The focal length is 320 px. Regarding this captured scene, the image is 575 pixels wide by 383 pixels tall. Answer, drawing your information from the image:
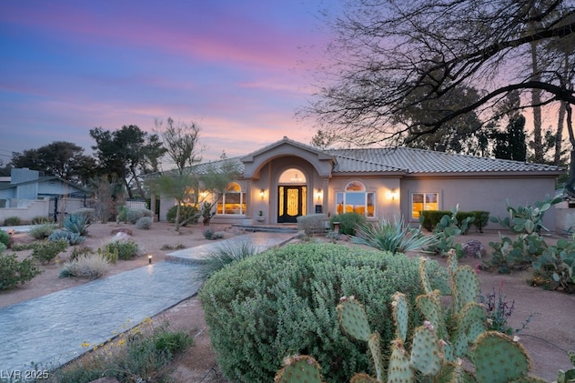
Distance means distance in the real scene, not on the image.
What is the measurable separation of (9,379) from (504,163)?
79.4 feet

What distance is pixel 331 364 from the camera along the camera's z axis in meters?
2.94

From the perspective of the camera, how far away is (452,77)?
796 centimetres

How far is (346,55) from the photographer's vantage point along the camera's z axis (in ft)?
26.1

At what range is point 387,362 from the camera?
2904mm

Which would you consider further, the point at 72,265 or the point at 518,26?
the point at 72,265

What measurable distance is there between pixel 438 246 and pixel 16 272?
1044cm

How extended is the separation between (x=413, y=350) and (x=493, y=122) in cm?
1012

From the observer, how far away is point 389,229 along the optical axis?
8.88m

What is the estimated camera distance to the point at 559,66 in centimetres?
734

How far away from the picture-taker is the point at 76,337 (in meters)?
4.49

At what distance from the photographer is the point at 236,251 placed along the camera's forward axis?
24.7 ft

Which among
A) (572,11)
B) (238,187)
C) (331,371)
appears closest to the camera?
(331,371)

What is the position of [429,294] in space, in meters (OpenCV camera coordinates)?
(1.26, 0.91, 2.81)

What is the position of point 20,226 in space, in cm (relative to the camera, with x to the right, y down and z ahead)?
(-1685, 224, 2017)

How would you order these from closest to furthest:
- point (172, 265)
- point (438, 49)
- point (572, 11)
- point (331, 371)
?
point (331, 371), point (572, 11), point (438, 49), point (172, 265)

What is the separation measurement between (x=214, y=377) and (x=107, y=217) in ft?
72.9

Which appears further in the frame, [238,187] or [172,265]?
[238,187]

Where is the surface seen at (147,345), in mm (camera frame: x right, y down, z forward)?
(-1589, 1749, 3632)

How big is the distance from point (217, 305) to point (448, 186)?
19.9 metres

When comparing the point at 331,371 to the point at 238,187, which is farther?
the point at 238,187

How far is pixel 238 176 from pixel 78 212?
10.4 metres

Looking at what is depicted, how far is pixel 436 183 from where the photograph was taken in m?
20.3
